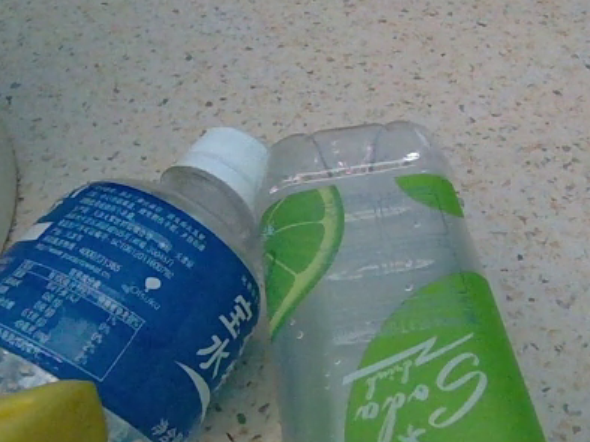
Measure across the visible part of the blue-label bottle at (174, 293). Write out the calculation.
Real size ≈ 5.8 cm
Endpoints: (51, 211), (248, 342)
Size in pixels = √((248 - 51)² + (342 - 211)²) = 237 px
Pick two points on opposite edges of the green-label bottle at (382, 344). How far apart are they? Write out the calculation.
Real size ≈ 5.3 cm
Endpoints: (272, 358), (504, 330)
Size in pixels = √((504 - 272)² + (358 - 330)²) = 234 px
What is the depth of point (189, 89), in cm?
26.4
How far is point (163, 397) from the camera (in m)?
0.131
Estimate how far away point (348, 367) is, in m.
0.121
